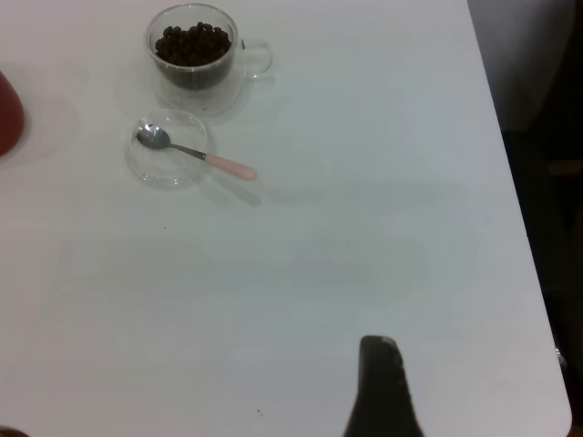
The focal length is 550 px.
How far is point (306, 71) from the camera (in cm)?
59.9
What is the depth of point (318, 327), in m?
0.467
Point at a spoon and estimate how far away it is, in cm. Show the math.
Location: (152, 137)
Edge pixels: (139, 131), (249, 180)
Apparent span = sqrt((249 - 139)^2 + (180 - 131)^2) = 120 px
Physical span: about 12.3 cm
Distance from the camera = focal length * physical span / apparent span = 550 * 12.3 / 120 = 56.4 cm
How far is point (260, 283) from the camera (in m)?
0.484
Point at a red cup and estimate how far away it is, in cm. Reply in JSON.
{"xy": [15, 122], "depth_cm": 53.5}
